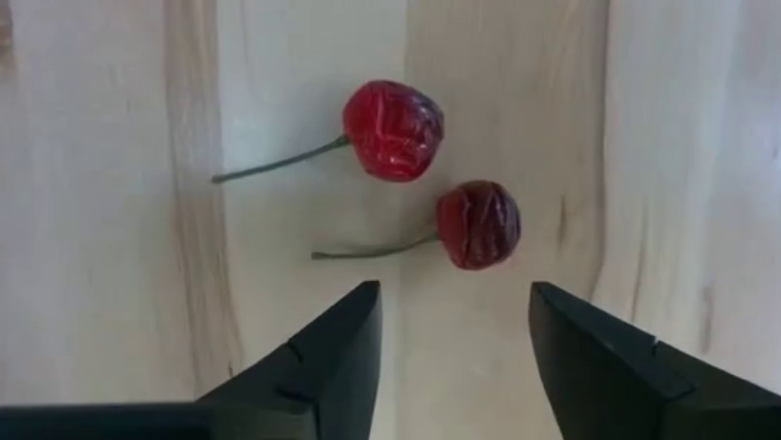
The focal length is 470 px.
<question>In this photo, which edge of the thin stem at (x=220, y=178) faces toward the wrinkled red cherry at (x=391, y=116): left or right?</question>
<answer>right</answer>
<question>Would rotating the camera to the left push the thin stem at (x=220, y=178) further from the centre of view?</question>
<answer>no</answer>
